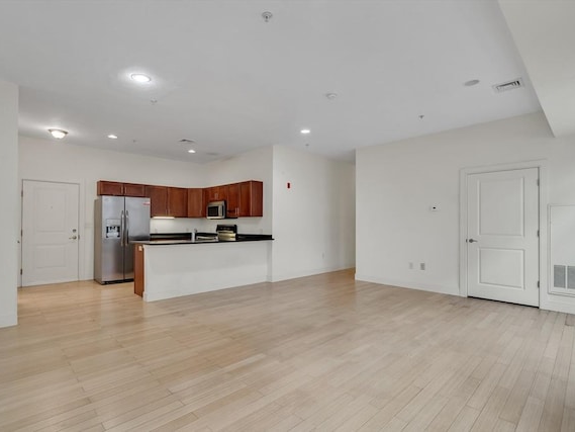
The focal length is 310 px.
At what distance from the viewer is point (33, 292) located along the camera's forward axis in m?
5.36

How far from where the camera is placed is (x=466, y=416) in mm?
2052

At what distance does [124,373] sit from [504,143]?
5.87 meters

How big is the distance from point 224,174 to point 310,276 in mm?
3361

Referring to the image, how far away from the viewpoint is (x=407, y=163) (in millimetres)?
6047

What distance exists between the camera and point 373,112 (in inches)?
182

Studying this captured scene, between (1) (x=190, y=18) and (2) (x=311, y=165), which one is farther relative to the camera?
(2) (x=311, y=165)

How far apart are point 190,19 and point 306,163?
496cm

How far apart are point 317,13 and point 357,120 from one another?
8.95ft

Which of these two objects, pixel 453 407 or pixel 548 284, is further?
pixel 548 284

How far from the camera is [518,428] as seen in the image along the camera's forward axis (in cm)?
194

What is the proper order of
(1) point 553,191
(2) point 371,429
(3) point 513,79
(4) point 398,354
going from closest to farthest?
1. (2) point 371,429
2. (4) point 398,354
3. (3) point 513,79
4. (1) point 553,191

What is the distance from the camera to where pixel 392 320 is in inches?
158

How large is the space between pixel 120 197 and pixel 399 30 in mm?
6050

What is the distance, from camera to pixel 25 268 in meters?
5.89

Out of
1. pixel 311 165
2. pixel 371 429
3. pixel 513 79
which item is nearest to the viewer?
pixel 371 429

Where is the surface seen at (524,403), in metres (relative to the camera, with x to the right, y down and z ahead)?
(1.67, 1.32, 2.22)

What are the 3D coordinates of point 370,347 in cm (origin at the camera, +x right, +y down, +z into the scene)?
(83, 132, 312)

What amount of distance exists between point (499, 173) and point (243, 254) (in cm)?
466

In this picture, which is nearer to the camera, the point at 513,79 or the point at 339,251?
the point at 513,79

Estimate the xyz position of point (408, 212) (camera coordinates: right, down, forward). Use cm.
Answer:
(234, -6, 603)

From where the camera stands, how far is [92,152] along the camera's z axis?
6671 millimetres

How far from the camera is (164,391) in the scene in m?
2.27
